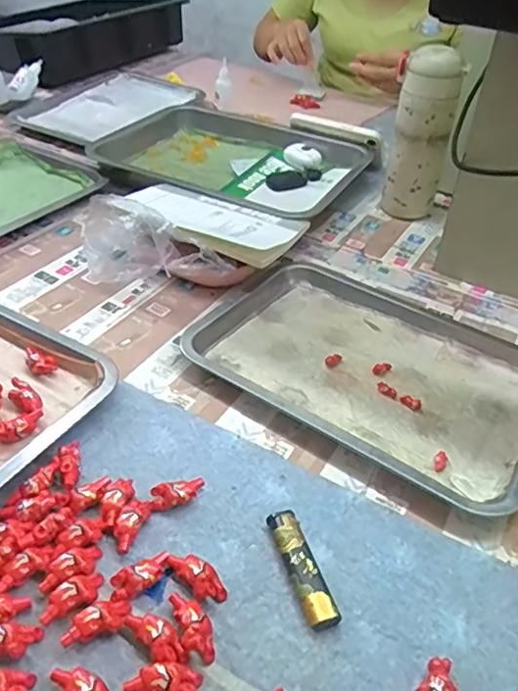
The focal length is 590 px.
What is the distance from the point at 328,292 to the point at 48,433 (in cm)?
33.0

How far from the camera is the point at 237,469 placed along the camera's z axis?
0.455 m

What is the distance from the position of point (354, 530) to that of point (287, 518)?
0.051m

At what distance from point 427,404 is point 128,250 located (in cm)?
32.3

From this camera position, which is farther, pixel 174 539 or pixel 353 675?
pixel 174 539

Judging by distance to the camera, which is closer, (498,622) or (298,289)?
(498,622)

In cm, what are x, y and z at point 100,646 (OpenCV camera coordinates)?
(-9.3, 17.7, 34.9)

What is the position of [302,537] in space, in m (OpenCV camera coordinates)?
(0.029, 0.130, 0.403)

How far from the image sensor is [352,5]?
1153mm

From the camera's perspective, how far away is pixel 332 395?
52.5cm

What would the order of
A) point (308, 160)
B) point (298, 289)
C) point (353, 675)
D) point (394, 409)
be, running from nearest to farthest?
1. point (353, 675)
2. point (394, 409)
3. point (298, 289)
4. point (308, 160)

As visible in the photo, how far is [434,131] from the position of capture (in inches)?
27.77

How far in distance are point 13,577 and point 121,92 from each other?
91.3 centimetres

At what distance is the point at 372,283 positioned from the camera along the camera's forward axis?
26.35 inches

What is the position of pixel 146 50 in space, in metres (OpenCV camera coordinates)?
(-0.237, -0.622, 1.230)

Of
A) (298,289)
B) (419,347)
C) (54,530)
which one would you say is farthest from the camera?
(298,289)

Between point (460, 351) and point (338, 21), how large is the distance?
0.899 meters

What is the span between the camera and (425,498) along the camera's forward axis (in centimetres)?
44.8

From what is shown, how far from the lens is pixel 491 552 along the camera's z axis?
41.6 cm

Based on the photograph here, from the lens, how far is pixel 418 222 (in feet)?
2.562

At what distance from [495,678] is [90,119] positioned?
0.982 meters

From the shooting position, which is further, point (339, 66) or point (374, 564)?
point (339, 66)

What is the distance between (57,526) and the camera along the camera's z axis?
39.4 cm
